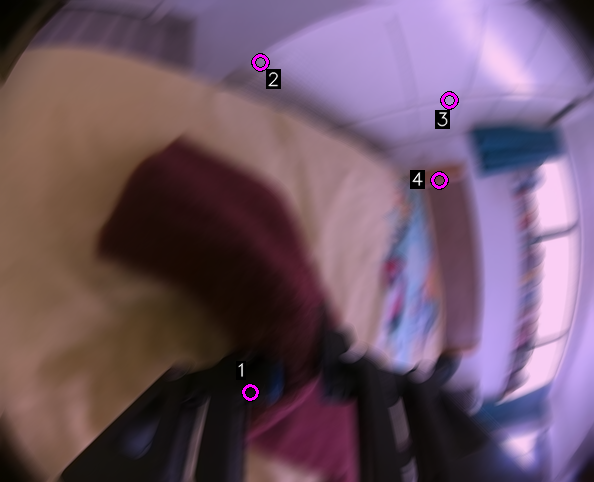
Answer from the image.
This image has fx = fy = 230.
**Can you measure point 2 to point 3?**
37.1 inches

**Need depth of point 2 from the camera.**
17.7 inches

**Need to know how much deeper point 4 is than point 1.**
50.3 inches

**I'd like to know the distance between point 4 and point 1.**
67.5 inches

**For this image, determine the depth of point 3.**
30.2 inches

